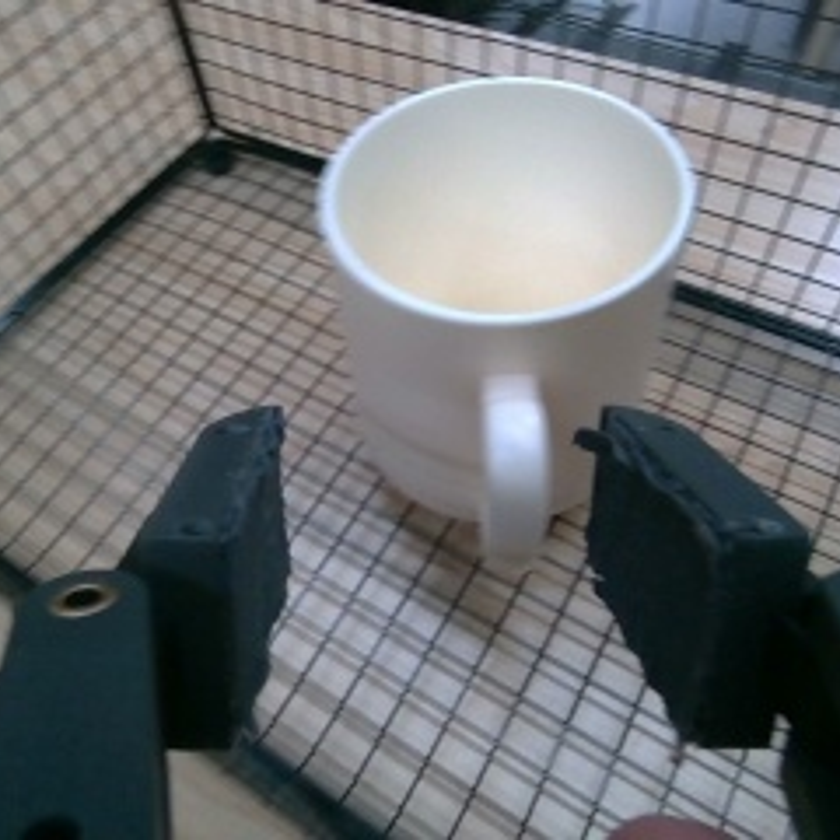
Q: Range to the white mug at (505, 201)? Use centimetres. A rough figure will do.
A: From the lens, the white mug at (505, 201) is about 20 cm away.
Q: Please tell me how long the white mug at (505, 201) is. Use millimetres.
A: The estimated length of the white mug at (505, 201) is 109 mm.
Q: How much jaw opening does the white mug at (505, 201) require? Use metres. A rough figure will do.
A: The width of the white mug at (505, 201) is 0.07 m.
